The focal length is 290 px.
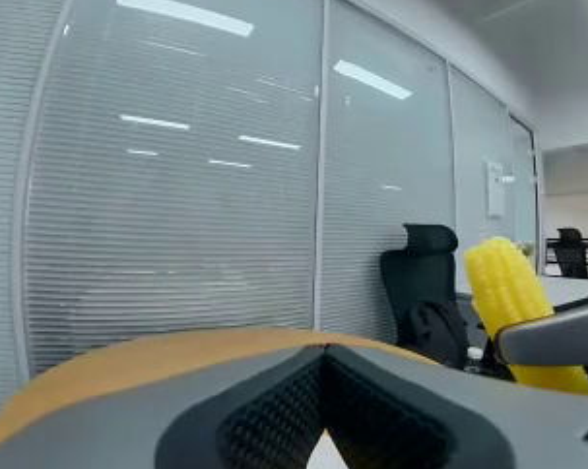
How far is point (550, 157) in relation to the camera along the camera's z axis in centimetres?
286.2

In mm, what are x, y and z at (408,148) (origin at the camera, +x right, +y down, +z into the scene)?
(637, -480, 1509)

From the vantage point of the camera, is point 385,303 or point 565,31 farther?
point 565,31

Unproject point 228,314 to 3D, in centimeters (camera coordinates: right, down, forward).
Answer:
(-24.6, 30.0, 107.5)

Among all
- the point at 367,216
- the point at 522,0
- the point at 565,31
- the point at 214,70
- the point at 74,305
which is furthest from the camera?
the point at 565,31

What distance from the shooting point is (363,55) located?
134.6 cm

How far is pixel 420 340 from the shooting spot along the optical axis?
3.748ft

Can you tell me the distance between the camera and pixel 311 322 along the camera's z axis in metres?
1.239

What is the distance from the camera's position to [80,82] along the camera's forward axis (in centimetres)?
79.8

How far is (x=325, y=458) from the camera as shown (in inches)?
15.58

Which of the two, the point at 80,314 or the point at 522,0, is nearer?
the point at 80,314

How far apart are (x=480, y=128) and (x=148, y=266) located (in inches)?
94.14

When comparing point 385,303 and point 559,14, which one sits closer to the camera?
point 385,303

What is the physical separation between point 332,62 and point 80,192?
3.890 feet

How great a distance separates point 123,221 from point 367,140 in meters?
1.115

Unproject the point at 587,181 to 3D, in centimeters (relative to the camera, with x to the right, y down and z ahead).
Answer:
(373.6, -60.8, 266.4)

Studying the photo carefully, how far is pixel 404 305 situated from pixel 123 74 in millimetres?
1484

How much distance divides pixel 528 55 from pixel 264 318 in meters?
4.170

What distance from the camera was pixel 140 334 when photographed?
93.5 cm

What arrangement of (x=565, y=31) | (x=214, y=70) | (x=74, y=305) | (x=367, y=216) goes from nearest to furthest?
(x=74, y=305) → (x=214, y=70) → (x=367, y=216) → (x=565, y=31)

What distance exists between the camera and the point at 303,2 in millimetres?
1172

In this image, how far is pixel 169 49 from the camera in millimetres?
926

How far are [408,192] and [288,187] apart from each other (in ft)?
2.391
